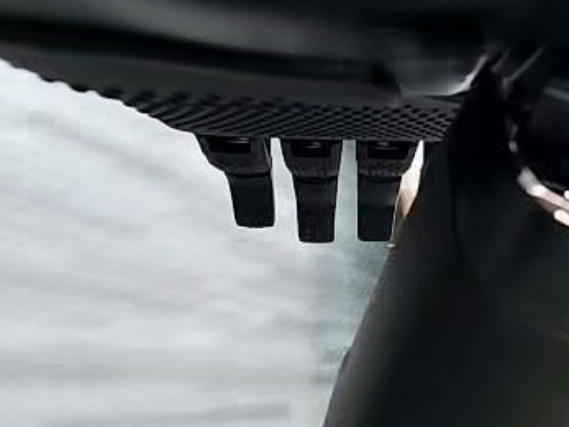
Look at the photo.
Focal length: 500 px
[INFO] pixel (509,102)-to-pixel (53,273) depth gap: 0.735 metres
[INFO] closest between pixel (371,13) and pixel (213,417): pixel (371,13)
